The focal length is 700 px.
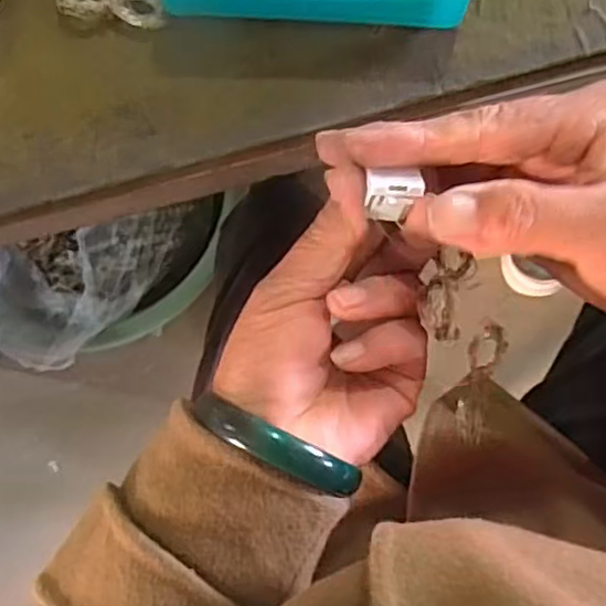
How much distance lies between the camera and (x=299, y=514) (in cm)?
24.6

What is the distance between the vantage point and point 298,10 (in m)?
0.301

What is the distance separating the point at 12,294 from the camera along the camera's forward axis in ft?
2.994

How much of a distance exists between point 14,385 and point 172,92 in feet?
2.708

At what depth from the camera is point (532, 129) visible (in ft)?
0.781

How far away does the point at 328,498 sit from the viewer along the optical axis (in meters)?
0.250

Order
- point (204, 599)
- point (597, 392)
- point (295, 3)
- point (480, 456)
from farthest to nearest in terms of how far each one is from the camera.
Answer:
point (597, 392) > point (480, 456) > point (295, 3) > point (204, 599)

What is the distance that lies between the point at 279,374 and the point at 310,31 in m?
0.158

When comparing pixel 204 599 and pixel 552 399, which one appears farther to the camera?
pixel 552 399

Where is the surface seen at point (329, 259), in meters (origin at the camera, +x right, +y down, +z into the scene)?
(0.009, -0.015, 0.256)

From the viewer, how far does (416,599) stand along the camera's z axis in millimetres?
193

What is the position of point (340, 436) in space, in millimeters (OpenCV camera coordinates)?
(14, 49, 255)

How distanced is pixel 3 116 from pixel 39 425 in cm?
80.8

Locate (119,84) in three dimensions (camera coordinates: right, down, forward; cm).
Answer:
(-8.5, -10.0, 32.4)

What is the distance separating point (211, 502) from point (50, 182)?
0.170m

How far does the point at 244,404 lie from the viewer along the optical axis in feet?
0.814

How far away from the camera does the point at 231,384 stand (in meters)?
0.251

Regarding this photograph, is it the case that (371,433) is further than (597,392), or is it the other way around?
(597,392)

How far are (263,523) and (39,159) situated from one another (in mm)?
197

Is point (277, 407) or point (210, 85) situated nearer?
point (277, 407)

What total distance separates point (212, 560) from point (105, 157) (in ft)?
0.611

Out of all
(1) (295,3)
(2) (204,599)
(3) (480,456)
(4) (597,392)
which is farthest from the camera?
(4) (597,392)

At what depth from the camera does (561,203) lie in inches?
8.70
